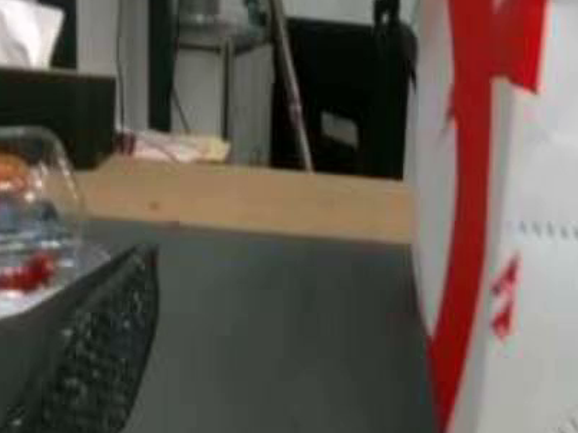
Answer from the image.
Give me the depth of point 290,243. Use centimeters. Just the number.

58.4

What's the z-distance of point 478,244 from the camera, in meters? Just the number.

0.247

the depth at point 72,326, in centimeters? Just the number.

9.7

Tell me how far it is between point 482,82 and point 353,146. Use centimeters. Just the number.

252.4

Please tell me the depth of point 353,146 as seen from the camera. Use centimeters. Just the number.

276.2

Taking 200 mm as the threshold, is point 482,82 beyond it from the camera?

Yes.

